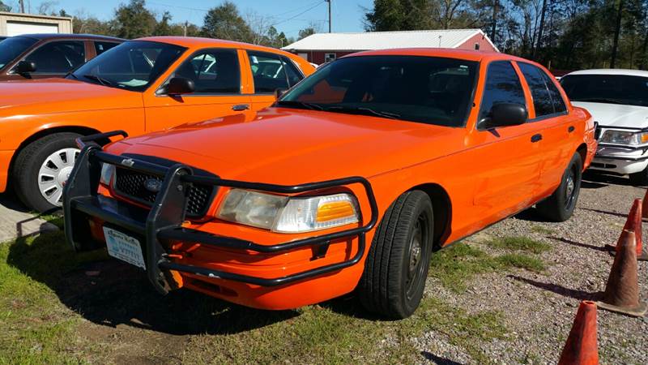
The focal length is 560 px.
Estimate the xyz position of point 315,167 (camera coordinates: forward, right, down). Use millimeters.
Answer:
(2838, -43, -76)

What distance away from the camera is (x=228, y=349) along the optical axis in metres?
3.03

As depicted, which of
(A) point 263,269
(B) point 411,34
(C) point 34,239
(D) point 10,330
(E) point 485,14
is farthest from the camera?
(E) point 485,14

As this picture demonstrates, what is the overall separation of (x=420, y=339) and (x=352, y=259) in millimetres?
777

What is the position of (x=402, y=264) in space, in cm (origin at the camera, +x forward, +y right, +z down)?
(311, 44, 46)

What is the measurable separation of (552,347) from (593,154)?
13.0 feet

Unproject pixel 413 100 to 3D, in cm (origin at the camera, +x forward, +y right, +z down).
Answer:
(404, 65, -59)

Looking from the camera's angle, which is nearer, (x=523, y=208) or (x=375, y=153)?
(x=375, y=153)

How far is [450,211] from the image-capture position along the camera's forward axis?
3.64 meters

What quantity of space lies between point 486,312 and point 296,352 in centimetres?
136

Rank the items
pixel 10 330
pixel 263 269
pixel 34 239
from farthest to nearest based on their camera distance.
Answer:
pixel 34 239 > pixel 10 330 > pixel 263 269

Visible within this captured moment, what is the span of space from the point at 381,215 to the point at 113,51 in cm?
440

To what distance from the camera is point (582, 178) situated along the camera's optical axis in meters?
8.90

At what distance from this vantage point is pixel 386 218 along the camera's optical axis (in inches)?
122

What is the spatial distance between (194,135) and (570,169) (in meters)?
4.11

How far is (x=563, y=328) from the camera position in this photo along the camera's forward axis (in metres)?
3.48

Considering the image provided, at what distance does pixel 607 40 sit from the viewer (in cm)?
5466

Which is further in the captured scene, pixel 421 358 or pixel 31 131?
pixel 31 131

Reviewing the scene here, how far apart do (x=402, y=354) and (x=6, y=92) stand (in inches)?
163

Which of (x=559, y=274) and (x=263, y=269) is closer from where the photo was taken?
(x=263, y=269)

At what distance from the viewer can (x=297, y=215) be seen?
2680mm

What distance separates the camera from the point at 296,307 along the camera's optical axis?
2.84 meters

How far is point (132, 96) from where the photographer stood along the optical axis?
17.5 ft
